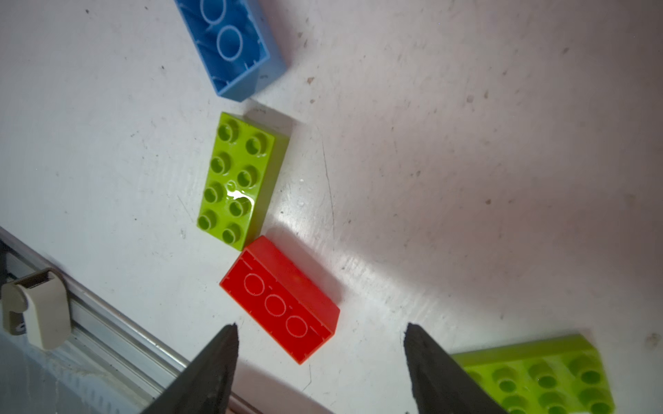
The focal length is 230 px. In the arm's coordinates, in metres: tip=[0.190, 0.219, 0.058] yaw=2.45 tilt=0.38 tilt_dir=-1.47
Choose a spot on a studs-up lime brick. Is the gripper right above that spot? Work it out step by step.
Studs-up lime brick: at (249, 150)
Where the gripper would land: (337, 279)
Error right in the image ~ -0.040 m
Error up in the image ~ 0.071 m
Image right, in the arm's axes = (cos(yaw), sin(yaw)) = (cos(2.45), sin(2.45)) = (-0.770, 0.638)
Image up, in the arm's axes = (-sin(yaw), cos(yaw)) = (-0.638, -0.770)
Move = error right * image right + error up * image up = -0.040 * (-0.770, 0.638) + 0.071 * (-0.638, -0.770) = (-0.014, -0.080) m
New position = tip + move = (0.190, 0.219) + (-0.014, -0.080) = (0.176, 0.139) m
Distance to move = sqrt((-0.014)**2 + (-0.080)**2) = 0.081 m
Lined up (within 0.02 m)? 0.081 >= 0.02, so no
